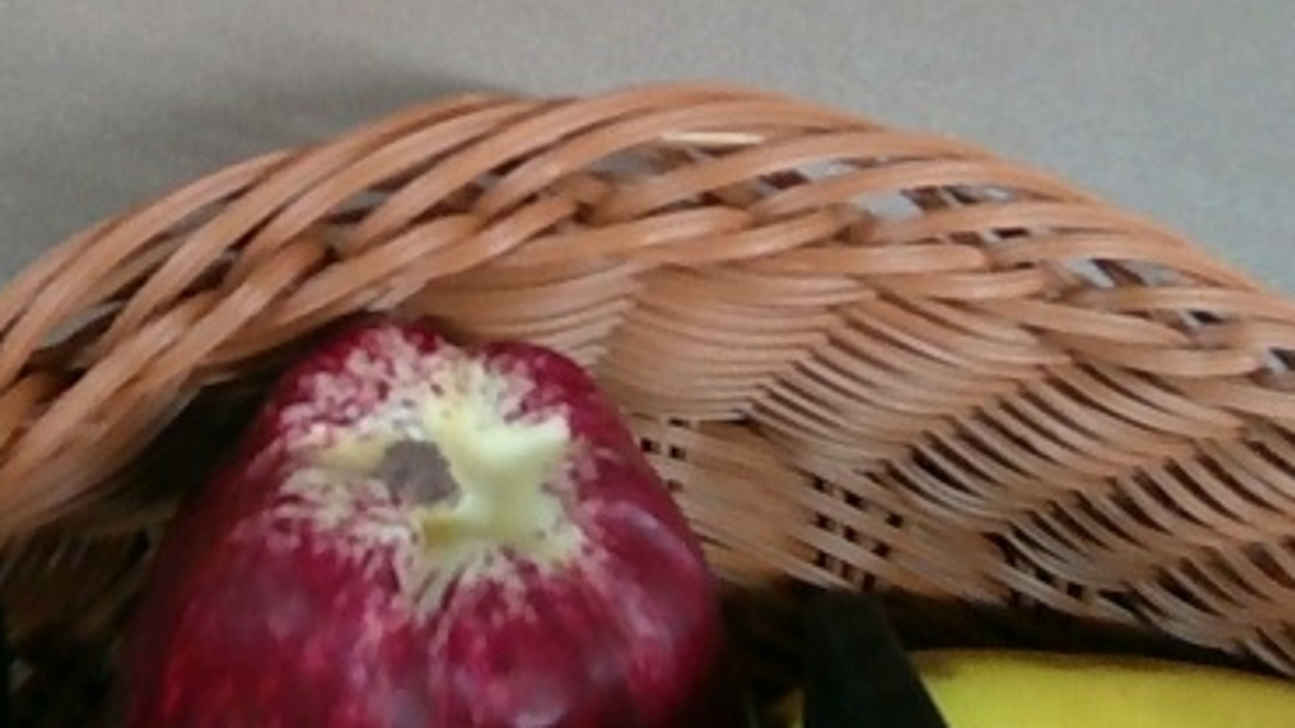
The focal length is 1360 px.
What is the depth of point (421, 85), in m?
0.198
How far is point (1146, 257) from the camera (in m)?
0.153
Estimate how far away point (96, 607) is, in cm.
16.1
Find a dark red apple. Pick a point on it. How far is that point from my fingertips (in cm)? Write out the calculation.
Where the fingertips would meet: at (405, 674), depth ≈ 16.4 cm
Dark red apple: at (411, 659), depth ≈ 11.0 cm
Ahead = object depth - fingertip depth = 11.0 - 16.4 = -5.4 cm
Right of the fingertips ≈ 0.4 cm
Down from the fingertips ≈ -2.2 cm
Straight-line distance = sqrt(ahead^2 + right^2 + down^2) = sqrt((-5.4)^2 + 0.4^2 + (-2.2)^2) = 5.8 cm
